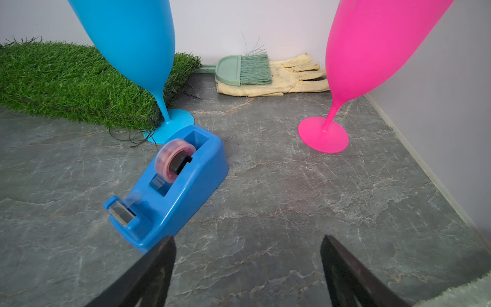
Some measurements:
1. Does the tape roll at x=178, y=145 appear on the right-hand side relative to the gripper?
No.
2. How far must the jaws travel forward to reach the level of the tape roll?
3.3 inches.
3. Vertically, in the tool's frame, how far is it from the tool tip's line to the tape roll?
Up by 0.7 inches.
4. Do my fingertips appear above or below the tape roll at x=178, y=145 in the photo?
Below.
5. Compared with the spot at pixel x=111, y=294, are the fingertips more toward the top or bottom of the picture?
Top.
